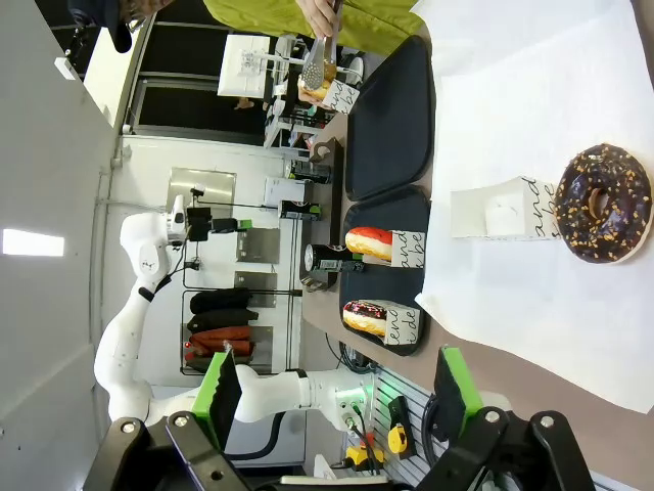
the white paper at x=532, y=82 depth from viewpoint (metres) = 0.3
proximity winner the spot at pixel x=549, y=105 vs the spot at pixel x=455, y=54 = spot at pixel x=549, y=105
spatial distance the white paper at x=532, y=82 to the spot at pixel x=174, y=89 (metres) = 3.4
measured depth of the spot at pixel x=202, y=164 (metres) = 3.0
